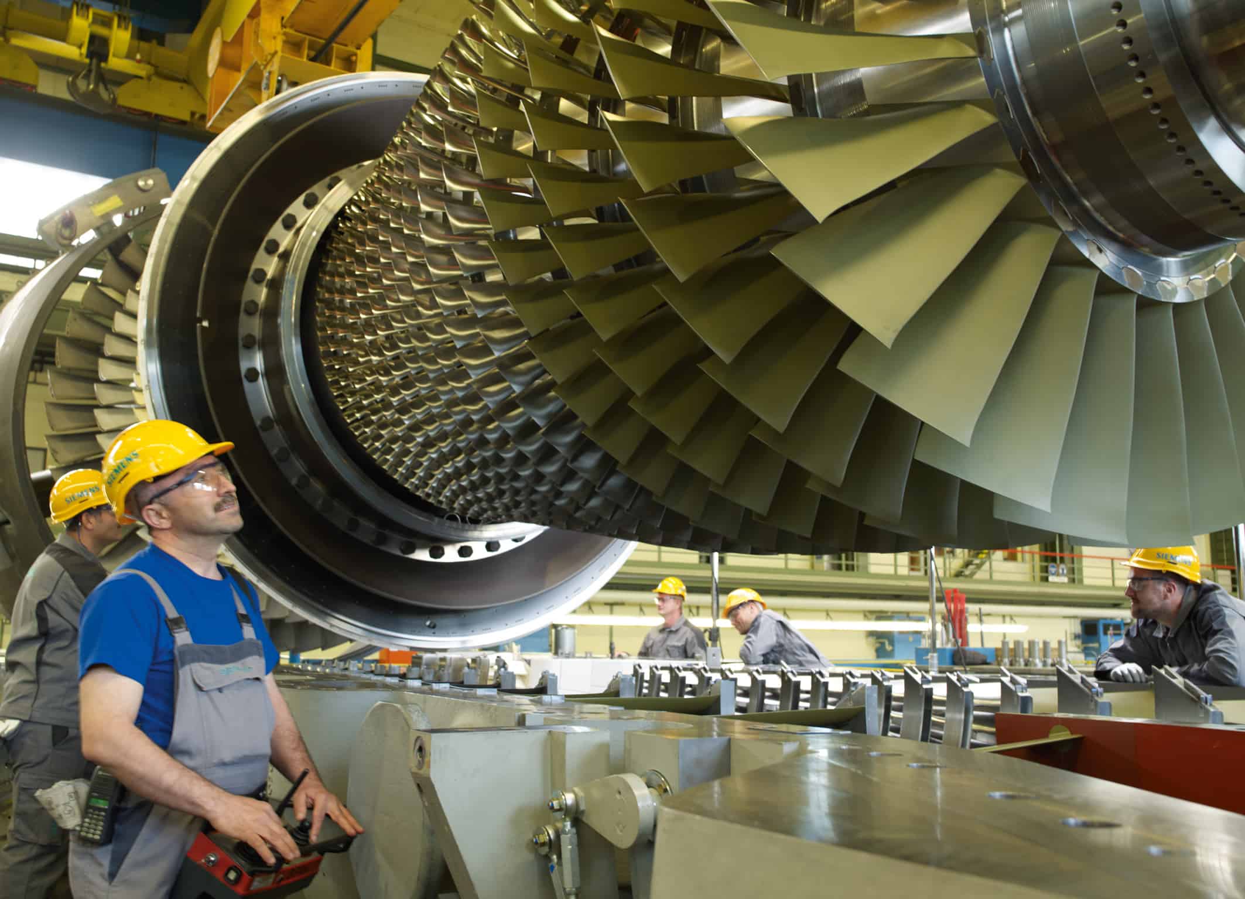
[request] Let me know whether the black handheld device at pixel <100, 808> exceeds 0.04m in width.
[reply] yes
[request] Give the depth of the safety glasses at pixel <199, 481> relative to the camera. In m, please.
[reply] approximately 3.05m
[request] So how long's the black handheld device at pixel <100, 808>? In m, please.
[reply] approximately 0.14m
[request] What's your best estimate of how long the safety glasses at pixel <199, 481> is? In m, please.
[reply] approximately 0.18m
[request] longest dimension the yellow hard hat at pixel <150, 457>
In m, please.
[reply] approximately 0.28m
